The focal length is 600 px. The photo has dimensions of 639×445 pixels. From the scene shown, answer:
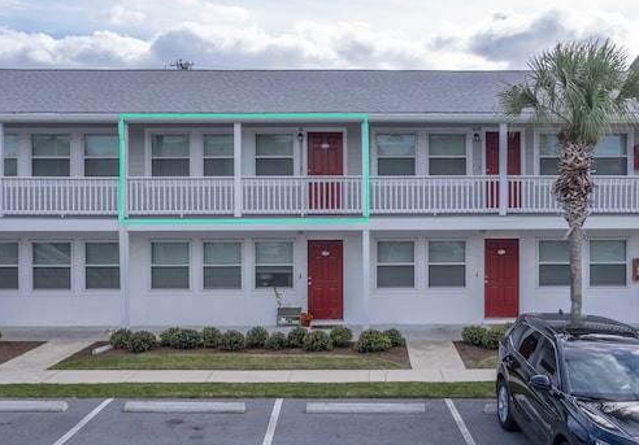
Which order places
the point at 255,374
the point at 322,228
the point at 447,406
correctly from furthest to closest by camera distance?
1. the point at 322,228
2. the point at 255,374
3. the point at 447,406

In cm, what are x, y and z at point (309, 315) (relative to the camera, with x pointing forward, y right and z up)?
(1589, -26, -246)

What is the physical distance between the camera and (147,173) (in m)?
16.4

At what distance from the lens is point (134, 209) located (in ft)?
50.3

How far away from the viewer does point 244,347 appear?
1392cm

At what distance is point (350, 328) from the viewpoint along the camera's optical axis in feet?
49.9

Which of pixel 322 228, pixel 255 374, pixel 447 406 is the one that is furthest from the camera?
pixel 322 228

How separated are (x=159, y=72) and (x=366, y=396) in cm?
1335

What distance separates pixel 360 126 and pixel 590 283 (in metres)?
7.66

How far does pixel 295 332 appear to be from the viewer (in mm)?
13991

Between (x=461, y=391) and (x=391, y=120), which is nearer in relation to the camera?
(x=461, y=391)

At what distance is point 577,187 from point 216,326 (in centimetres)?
977

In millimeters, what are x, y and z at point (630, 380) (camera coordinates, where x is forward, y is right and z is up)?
(7023, 3641, -1854)

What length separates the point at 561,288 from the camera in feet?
54.0

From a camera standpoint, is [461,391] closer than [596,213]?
Yes

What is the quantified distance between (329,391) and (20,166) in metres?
11.2

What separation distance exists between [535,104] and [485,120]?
218cm

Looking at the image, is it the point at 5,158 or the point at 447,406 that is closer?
the point at 447,406

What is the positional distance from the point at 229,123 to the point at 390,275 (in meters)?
5.98

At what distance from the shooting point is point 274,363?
1259cm

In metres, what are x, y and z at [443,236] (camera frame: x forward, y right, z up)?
(16.48, 3.41, -0.39)

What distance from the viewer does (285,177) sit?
15162mm

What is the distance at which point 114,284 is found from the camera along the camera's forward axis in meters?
16.7
